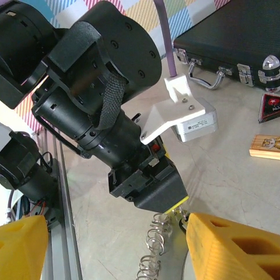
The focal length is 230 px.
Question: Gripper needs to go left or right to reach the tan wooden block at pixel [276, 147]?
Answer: Going by the photo, right.

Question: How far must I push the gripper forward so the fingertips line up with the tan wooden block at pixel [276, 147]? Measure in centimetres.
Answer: Roughly 18.8 centimetres.

